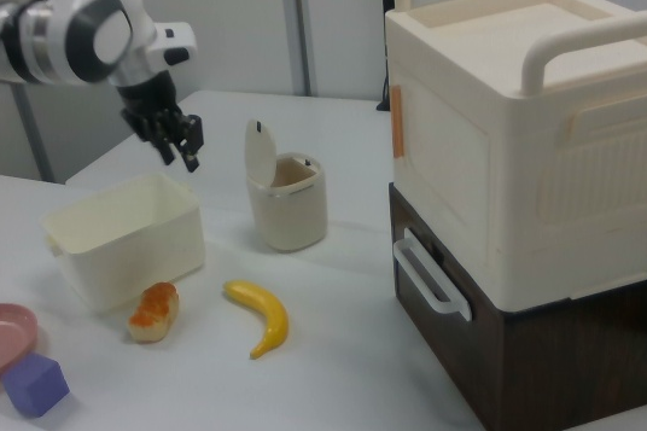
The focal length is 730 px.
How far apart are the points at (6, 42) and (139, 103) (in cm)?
19.5
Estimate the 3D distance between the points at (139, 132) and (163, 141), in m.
0.04
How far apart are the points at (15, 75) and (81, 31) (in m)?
0.12
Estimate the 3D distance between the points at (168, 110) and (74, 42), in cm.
21.0
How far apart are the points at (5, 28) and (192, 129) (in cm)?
27.5
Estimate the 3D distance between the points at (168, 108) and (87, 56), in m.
0.19
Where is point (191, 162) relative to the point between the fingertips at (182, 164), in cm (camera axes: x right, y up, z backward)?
1.7, -0.1, 3.4
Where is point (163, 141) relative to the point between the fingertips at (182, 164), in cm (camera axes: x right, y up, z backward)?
-2.7, 3.3, 1.4
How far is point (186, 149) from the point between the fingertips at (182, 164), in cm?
5.9
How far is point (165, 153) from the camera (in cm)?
112.2
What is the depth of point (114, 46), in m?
0.86
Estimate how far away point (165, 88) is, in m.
1.00
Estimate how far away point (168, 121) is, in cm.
103.2
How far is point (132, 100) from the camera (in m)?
0.99
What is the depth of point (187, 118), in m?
1.02
